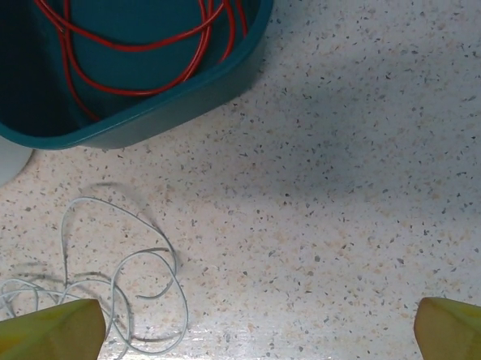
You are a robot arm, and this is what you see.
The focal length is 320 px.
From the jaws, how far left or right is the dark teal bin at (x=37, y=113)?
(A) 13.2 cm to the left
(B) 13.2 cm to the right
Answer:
(A)
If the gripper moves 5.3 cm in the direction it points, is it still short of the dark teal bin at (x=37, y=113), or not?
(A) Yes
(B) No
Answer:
(A)
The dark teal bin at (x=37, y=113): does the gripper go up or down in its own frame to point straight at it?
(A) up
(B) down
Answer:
(A)
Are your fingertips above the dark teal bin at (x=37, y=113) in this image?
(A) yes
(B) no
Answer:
(B)
